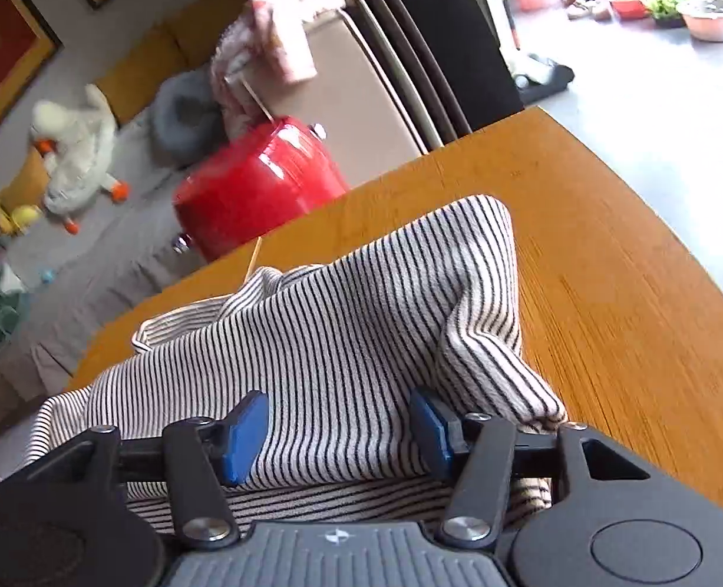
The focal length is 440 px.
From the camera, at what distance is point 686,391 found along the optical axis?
0.115 m

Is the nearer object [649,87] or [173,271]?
[173,271]

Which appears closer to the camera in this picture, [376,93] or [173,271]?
[376,93]

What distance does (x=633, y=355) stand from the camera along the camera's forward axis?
136mm

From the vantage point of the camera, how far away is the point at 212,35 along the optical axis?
4.272 ft

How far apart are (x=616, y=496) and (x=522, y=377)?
51mm

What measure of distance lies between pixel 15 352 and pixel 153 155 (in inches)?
34.06

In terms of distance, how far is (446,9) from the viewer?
1.048m

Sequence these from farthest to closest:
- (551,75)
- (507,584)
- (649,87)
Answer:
1. (551,75)
2. (649,87)
3. (507,584)

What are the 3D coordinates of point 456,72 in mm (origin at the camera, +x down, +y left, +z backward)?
(-636, -280, -1137)

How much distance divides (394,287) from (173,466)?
10.4cm

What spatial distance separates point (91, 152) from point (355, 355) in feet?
5.405

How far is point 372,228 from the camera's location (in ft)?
0.959

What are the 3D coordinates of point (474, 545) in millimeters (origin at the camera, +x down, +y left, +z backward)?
(37, -17, -56)

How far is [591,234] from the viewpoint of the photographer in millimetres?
187

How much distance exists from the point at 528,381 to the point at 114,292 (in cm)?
113.4

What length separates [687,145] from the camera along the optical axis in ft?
2.965

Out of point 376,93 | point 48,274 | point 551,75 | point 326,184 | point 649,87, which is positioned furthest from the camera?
point 48,274

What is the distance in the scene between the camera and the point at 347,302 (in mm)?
164

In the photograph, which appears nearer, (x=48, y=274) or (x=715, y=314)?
(x=715, y=314)

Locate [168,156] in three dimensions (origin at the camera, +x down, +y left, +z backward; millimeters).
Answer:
(-469, 653, -1345)

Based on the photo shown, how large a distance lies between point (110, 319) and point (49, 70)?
1.195 meters

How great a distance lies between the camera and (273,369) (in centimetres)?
16.2
